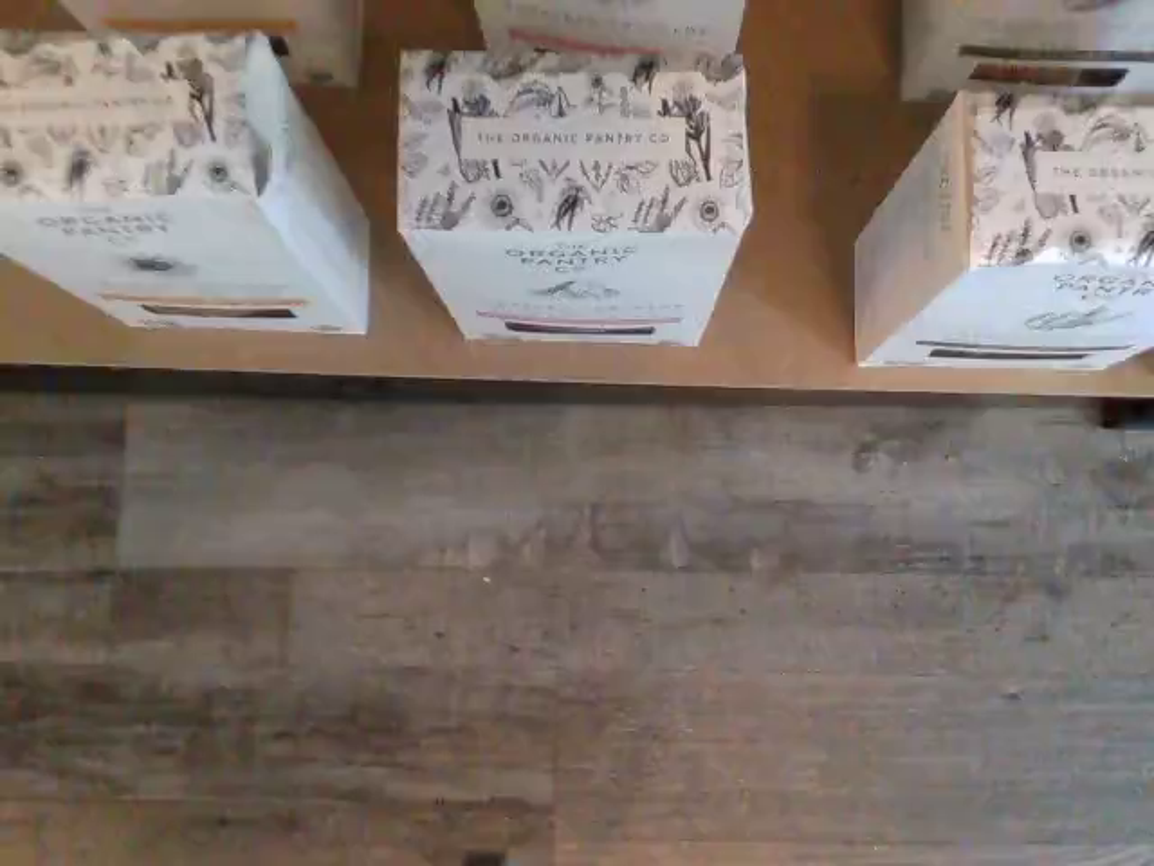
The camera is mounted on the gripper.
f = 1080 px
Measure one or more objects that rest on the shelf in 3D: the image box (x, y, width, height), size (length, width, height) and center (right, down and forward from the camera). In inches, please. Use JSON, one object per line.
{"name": "white patterned box", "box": [398, 52, 356, 293], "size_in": [4.6, 2.6, 7.4], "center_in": [0.1, -3.3, 18.2]}

